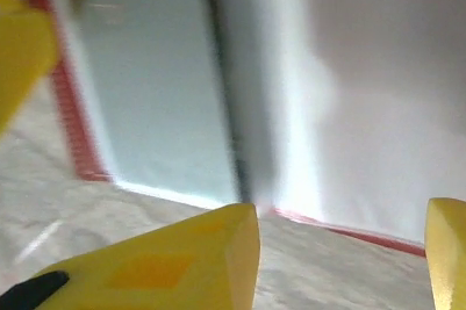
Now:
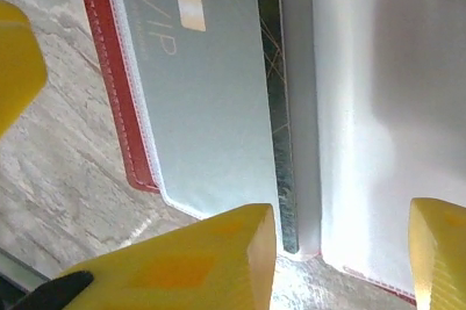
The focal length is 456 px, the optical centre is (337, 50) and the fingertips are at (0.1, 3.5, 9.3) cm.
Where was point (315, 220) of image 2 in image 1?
[271, 176]
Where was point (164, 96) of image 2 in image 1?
[108, 66]
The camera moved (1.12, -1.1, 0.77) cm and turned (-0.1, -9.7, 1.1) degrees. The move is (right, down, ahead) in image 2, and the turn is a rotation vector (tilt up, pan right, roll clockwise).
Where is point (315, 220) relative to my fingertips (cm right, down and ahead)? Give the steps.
Match in image 1: (271, 176)
Lens distortion: small
With the camera's turn undone = (271, 176) rotated by (0.1, 9.7, -1.1) degrees = (351, 174)
Disparity in y = 174 - 220 = -46 px
Pixels from centre = 174 - 50 = 124 px
Depth = (focal length * move down - pixels from centre * move ahead) / disparity = (456 * (-1.1) - 124 * 0.77) / (-46) = (-501.6 - 95.48) / (-46) = -597.08 / (-46) = 13.0 cm
Right of the camera = (x - centre x) * depth / focal length = (315 - 337) * 13.0 / 456 = -0.6 cm
Down from the camera = (y - centre y) * depth / focal length = (220 - 50) * 13.0 / 456 = 4.8 cm
Offset = (right, down, depth) - fingertips = (-0.6, 4.8, 13.0) - (0.1, 3.5, 9.3) = (-0.7, 1.3, 3.7) cm
Between the fingers? no
